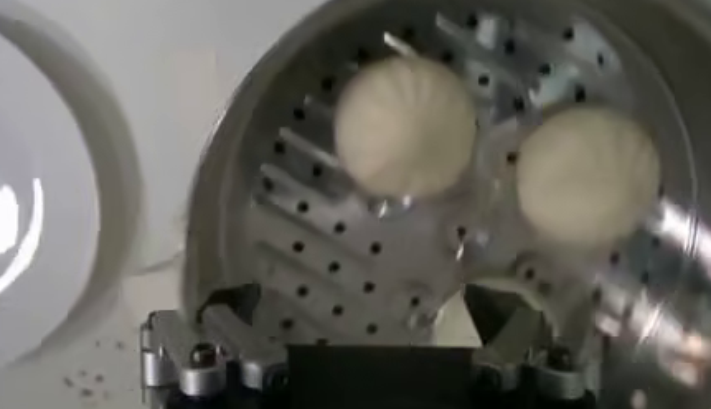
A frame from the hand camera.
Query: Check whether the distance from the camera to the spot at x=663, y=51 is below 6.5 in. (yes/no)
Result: no
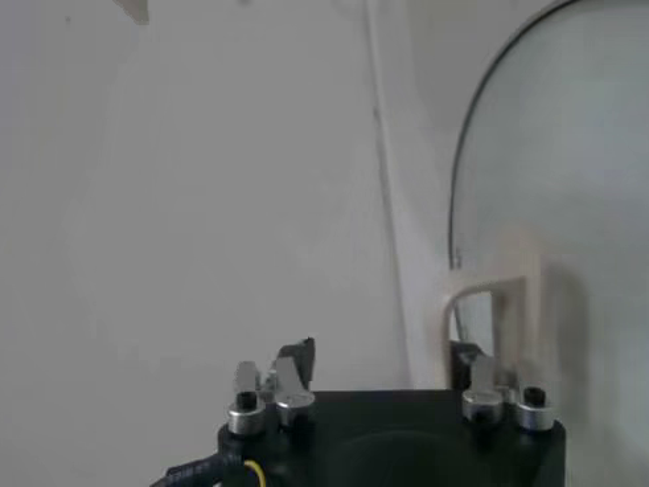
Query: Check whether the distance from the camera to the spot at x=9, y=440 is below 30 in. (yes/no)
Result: yes
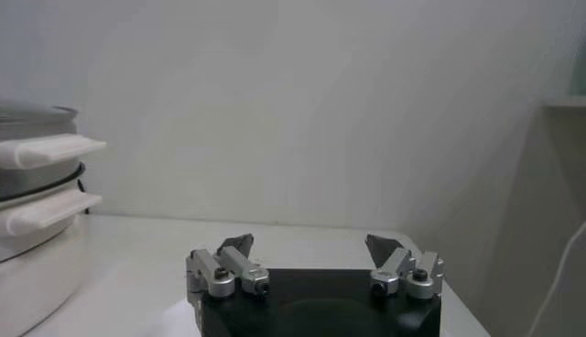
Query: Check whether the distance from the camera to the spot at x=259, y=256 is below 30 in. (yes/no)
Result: yes
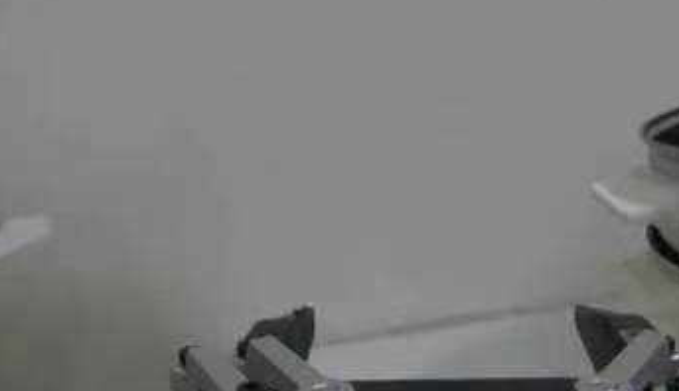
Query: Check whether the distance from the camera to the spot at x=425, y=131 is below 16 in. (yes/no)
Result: no
